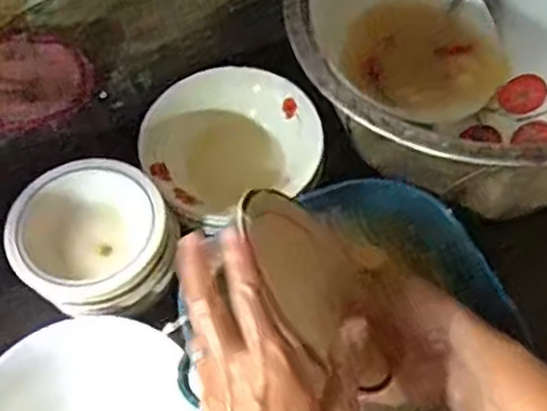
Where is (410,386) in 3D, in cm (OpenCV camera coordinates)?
(8.5, 11.3, 46.0)

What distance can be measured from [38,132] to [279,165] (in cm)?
19.8

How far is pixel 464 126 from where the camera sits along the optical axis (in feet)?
1.99

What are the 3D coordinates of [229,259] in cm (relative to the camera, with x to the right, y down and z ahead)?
(-2.4, 2.9, 39.7)

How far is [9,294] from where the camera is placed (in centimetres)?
56.0

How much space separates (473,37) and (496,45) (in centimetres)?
2.1

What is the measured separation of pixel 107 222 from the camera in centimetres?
54.8

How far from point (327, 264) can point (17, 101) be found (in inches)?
10.42

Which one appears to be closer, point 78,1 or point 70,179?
point 70,179

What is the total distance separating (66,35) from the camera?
0.58 m

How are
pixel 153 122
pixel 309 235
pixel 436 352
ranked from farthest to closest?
pixel 153 122, pixel 309 235, pixel 436 352

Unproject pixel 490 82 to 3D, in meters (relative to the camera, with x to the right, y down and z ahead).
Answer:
(0.179, -0.102, 0.617)

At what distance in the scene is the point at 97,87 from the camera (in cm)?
57.5

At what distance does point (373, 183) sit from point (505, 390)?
0.665 ft

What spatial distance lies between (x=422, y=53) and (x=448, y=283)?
19.7 cm

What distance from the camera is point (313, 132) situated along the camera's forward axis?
1.990 feet

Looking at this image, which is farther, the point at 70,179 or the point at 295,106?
the point at 295,106

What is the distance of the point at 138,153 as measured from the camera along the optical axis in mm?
594

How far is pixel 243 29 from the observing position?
2.030ft

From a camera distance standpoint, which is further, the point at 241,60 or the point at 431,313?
the point at 241,60

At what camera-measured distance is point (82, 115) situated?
1.862 ft

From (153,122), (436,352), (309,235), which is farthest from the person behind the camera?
(153,122)

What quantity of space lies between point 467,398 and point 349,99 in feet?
0.67
